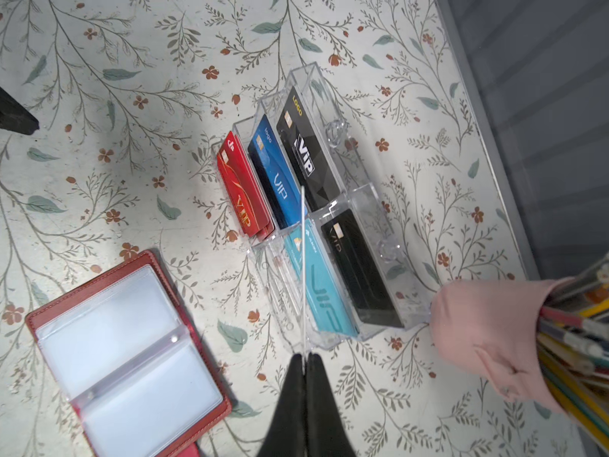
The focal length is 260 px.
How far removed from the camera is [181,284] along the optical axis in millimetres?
247

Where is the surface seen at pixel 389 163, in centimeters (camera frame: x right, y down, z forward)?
(10.2, -7.5, 30.8)

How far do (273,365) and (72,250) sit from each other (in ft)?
0.69

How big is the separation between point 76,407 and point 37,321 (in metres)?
0.07

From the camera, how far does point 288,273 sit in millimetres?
266

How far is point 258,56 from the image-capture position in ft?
0.98

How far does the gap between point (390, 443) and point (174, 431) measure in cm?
20.3

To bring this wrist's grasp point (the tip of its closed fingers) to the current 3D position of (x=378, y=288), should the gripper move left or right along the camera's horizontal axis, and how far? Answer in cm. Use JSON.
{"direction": "right", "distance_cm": 5.3}

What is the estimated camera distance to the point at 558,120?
11.58 inches

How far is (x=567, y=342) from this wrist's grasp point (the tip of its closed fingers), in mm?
155

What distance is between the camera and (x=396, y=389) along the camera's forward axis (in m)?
0.27

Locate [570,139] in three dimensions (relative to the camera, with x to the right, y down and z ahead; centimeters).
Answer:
(30.4, -9.5, 28.7)

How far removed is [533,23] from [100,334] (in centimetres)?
55.0

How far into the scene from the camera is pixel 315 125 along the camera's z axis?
18.8 centimetres

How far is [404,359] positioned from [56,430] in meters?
0.32

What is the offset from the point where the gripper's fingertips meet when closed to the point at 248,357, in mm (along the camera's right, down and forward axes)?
(-53, 66, 152)

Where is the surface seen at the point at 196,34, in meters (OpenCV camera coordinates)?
(-0.122, -0.208, 0.289)

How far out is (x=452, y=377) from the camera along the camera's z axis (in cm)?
28.0

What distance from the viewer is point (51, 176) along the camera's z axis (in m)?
0.24

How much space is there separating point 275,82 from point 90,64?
189 mm

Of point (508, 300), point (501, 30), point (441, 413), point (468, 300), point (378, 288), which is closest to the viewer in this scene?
point (378, 288)

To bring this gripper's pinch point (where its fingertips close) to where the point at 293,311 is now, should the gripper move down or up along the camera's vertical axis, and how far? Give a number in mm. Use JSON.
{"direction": "down", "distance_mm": 29}

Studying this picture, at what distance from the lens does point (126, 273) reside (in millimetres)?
235

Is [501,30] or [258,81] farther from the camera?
[501,30]

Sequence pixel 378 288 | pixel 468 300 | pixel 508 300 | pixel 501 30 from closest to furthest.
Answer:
pixel 378 288 < pixel 508 300 < pixel 468 300 < pixel 501 30

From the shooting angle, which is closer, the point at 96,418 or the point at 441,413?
the point at 96,418

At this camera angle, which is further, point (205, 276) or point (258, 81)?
point (258, 81)
